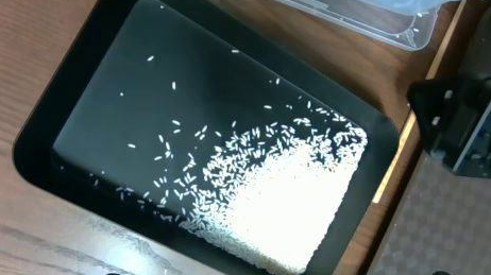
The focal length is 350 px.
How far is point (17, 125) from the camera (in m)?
0.28
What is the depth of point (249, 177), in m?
0.33
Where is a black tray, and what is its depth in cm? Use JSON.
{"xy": [50, 168], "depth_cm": 28.5}
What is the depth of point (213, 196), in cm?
31.9
